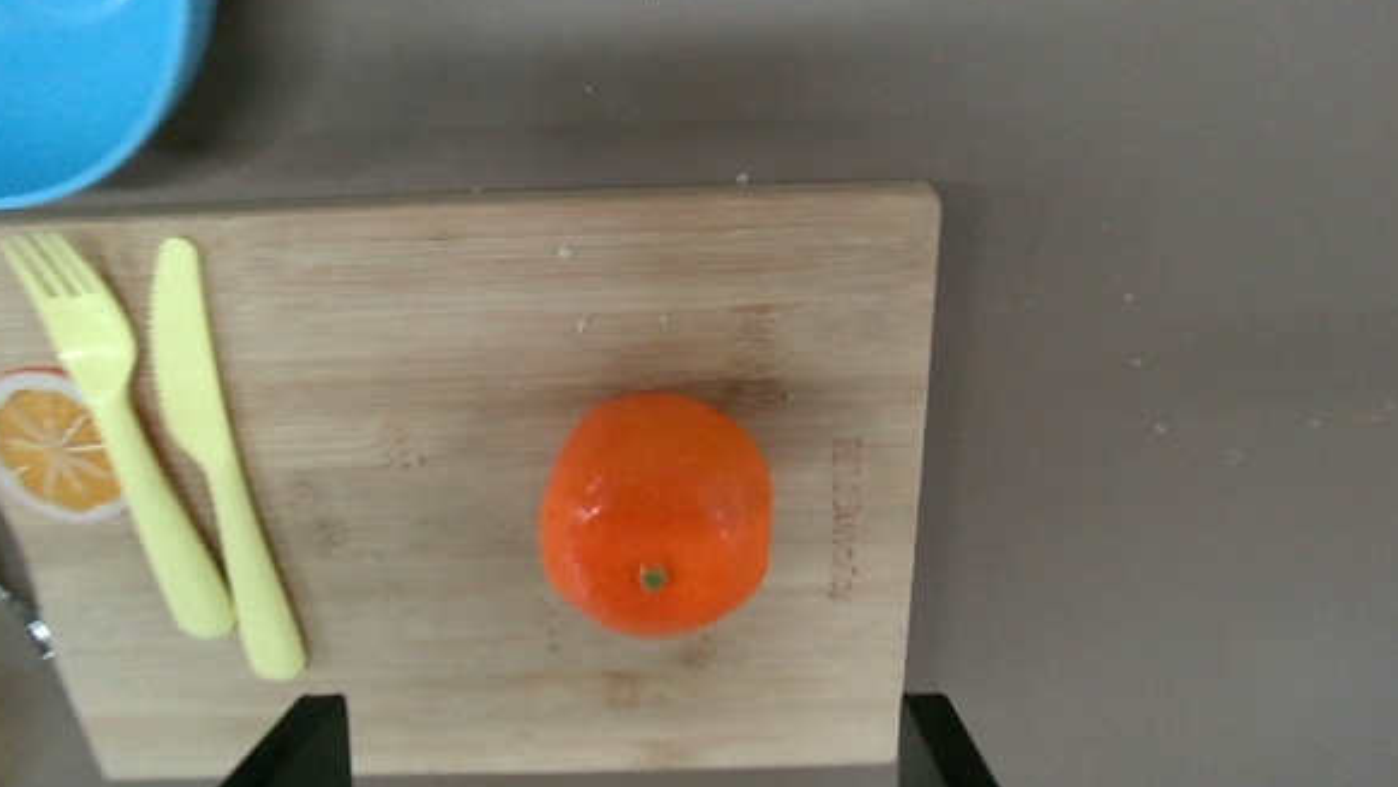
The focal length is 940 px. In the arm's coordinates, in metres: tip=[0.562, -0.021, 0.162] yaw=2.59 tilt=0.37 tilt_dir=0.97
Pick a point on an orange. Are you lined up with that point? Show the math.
Orange: at (653, 516)
Going straight down, the gripper lands at: (659, 343)
Offset right in the image ≈ -0.001 m
Offset up in the image ≈ -0.027 m
Image right, in the arm's axes = (cos(yaw), sin(yaw)) = (cos(2.59), sin(2.59)) = (-0.852, 0.524)
Image up, in the arm's axes = (-sin(yaw), cos(yaw)) = (-0.524, -0.852)
Move = offset right * image right + offset up * image up = -0.001 * (-0.852, 0.524) + (-0.027) * (-0.524, -0.852) = (0.015, 0.022) m
Target = tip + move = (0.562, -0.021) + (0.015, 0.022) = (0.577, 0.001) m
Length of the move = sqrt(0.015^2 + 0.022^2) = 0.027 m
Lined up (within 0.02 m)? 0.027 >= 0.02, so no
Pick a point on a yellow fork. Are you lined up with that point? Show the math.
Yellow fork: at (114, 427)
Going straight down, the gripper lands at: (659, 343)
Offset right in the image ≈ -0.181 m
Offset up in the image ≈ -0.022 m
Image right, in the arm's axes = (cos(yaw), sin(yaw)) = (cos(2.59), sin(2.59)) = (-0.852, 0.524)
Image up, in the arm's axes = (-sin(yaw), cos(yaw)) = (-0.524, -0.852)
Move = offset right * image right + offset up * image up = -0.181 * (-0.852, 0.524) + (-0.022) * (-0.524, -0.852) = (0.166, -0.076) m
Target = tip + move = (0.562, -0.021) + (0.166, -0.076) = (0.728, -0.097) m
Length of the move = sqrt(0.166^2 + (-0.076)^2) = 0.183 m
Lined up (within 0.02 m)? 0.183 >= 0.02, so no
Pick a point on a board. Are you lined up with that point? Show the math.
Board: at (441, 400)
Going straight down, the gripper lands at: (659, 343)
Offset right in the image ≈ -0.074 m
Offset up in the image ≈ -0.020 m
Image right, in the arm's axes = (cos(yaw), sin(yaw)) = (cos(2.59), sin(2.59)) = (-0.852, 0.524)
Image up, in the arm's axes = (-sin(yaw), cos(yaw)) = (-0.524, -0.852)
Move = offset right * image right + offset up * image up = -0.074 * (-0.852, 0.524) + (-0.020) * (-0.524, -0.852) = (0.074, -0.022) m
Target = tip + move = (0.562, -0.021) + (0.074, -0.022) = (0.636, -0.043) m
Length of the move = sqrt(0.074^2 + (-0.022)^2) = 0.077 m
Lined up (within 0.02 m)? 0.077 >= 0.02, so no
